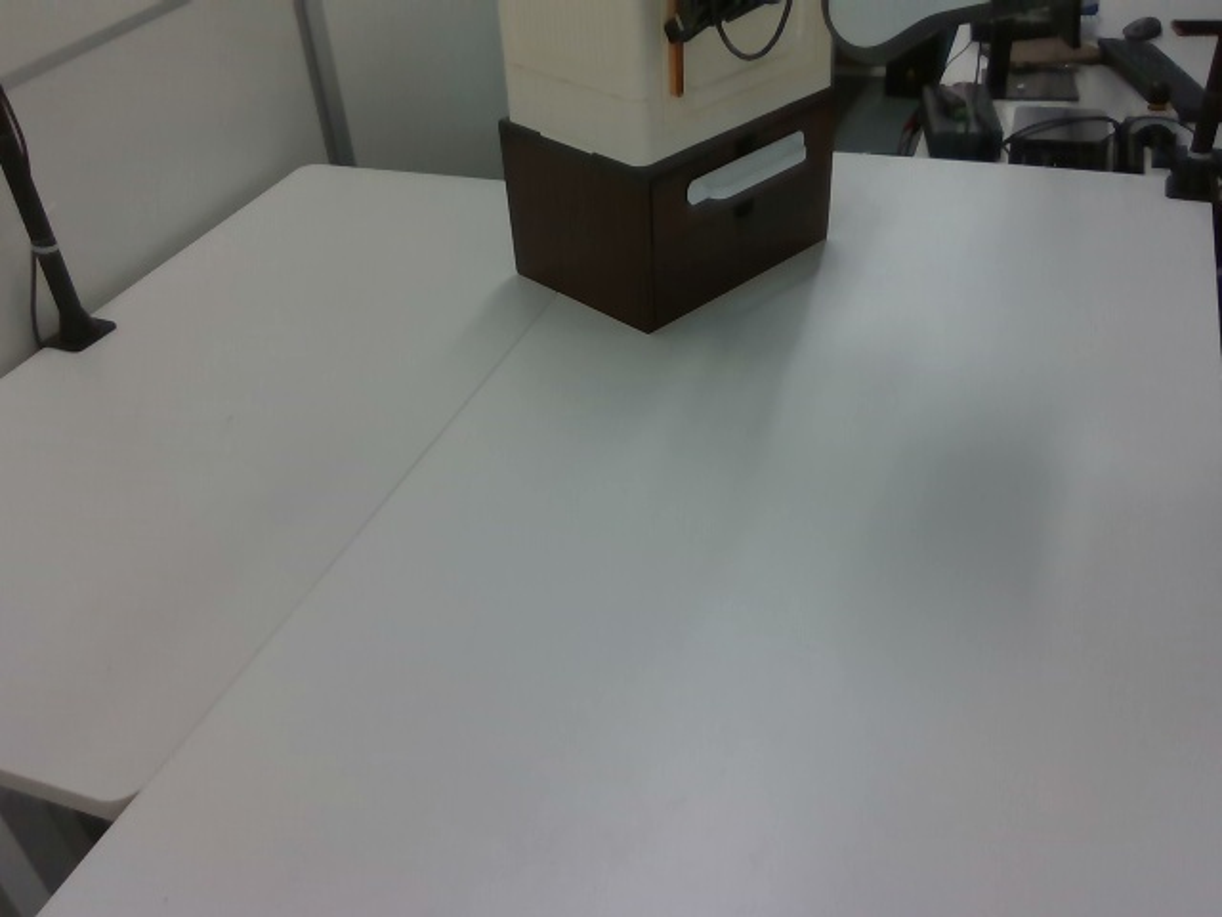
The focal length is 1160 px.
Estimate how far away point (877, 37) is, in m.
0.981
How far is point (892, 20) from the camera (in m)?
0.967
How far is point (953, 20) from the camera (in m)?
0.951
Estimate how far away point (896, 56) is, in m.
0.997
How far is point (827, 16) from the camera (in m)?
1.003
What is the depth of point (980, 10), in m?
0.937
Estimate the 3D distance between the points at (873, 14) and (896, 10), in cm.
1.9
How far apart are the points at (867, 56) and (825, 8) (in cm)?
5.5
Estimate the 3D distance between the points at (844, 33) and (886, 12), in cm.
4.2
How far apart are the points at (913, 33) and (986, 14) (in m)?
0.061
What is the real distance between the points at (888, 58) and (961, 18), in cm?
7.3
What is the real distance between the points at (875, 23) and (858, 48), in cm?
2.9
